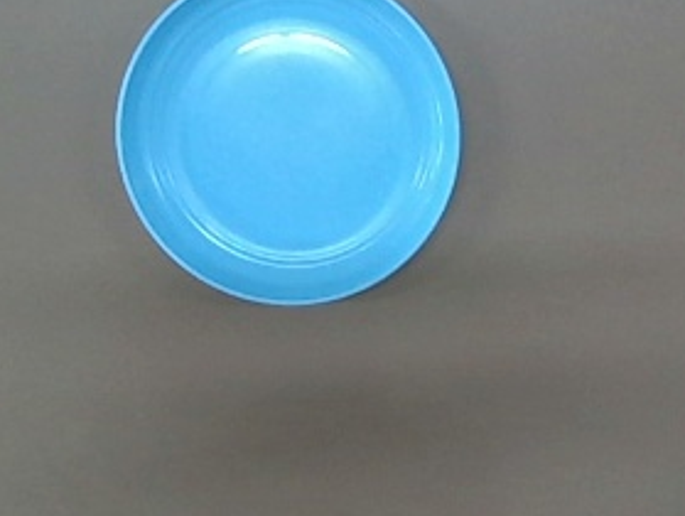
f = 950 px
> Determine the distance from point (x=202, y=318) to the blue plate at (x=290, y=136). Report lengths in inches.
5.0
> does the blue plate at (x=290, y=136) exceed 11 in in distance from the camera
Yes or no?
yes
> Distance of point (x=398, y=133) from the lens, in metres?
0.565
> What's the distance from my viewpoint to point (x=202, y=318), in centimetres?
60.2
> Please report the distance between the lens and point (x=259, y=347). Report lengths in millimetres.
604
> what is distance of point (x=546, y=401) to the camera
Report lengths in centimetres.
60.4
